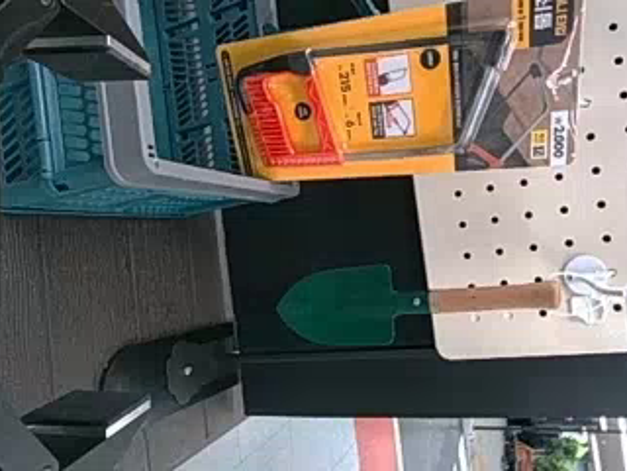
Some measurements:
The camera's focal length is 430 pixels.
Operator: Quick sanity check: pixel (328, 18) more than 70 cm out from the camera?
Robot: no
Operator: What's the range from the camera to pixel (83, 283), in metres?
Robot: Approximately 0.405 m.
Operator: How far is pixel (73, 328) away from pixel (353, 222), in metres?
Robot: Around 0.283 m, point to point.
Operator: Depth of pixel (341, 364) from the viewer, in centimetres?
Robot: 48.7 cm, roughly.
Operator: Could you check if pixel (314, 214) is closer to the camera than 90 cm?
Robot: yes
